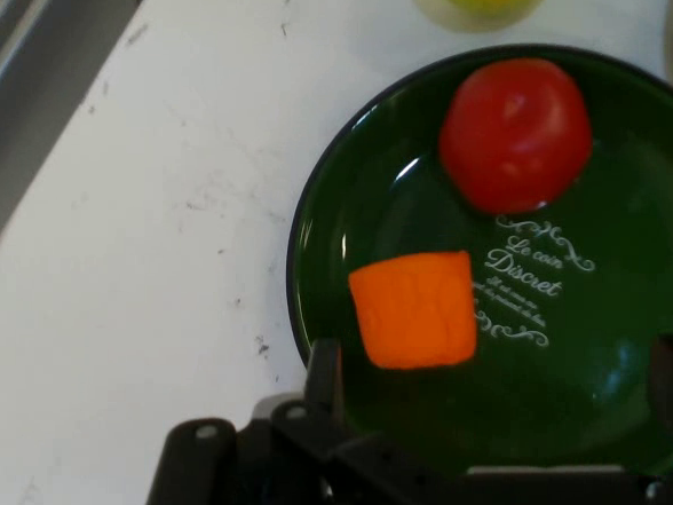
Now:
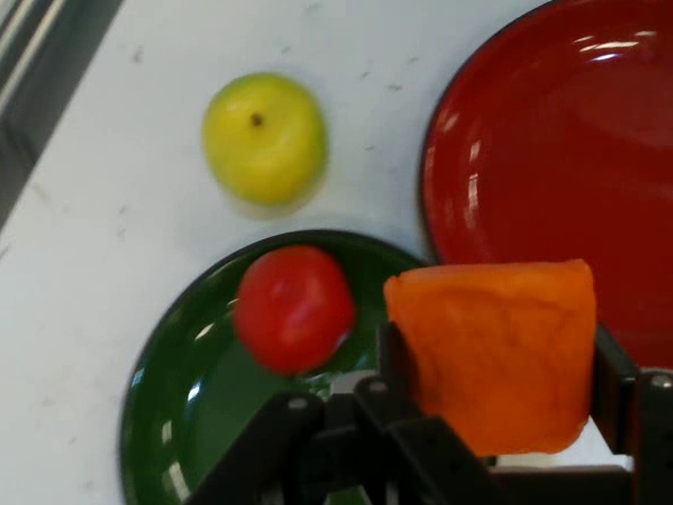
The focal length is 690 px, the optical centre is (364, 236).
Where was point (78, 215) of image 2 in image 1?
[237, 0]
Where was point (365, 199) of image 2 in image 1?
[600, 20]
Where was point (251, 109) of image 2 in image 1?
out of view
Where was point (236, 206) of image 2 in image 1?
[431, 11]
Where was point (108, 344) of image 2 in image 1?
[266, 152]
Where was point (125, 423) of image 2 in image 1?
[293, 240]
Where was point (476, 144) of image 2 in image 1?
out of view
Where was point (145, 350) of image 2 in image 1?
[322, 163]
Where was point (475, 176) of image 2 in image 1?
out of view
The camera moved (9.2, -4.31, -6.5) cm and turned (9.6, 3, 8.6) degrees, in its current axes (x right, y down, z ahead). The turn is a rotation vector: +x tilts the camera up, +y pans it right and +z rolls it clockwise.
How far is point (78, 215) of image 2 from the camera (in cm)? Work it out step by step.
Match in image 1: (237, 0)
Lens distortion: small
With the camera's turn undone = (237, 0) rotated by (-9.6, -3, -8.6) degrees = (180, 144)
Shift in x = 180 - 78 = 102 px
Pixels from centre = 180 - 364 = -184 px
Depth = (focal length × move right - pixels from centre × move ahead) / shift = (690 × 9.2 - (-184) × (-6.5)) / 102 = (6348 - 1196) / 102 = 5152 / 102 = 50.5 cm
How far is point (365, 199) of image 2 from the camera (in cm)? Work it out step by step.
Match in image 1: (600, 20)
Lens distortion: small
With the camera's turn undone = (600, 20) rotated by (-9.6, -3, -8.6) degrees = (527, 116)
Shift in x = 527 - 365 = 162 px
Pixels from centre = 527 - 364 = 163 px
Depth = (focal length × move right - pixels from centre × move ahead) / shift = (690 × 9.2 - 163 × (-6.5)) / 162 = (6348 - (-1059.5)) / 162 = 7407.5 / 162 = 45.7 cm
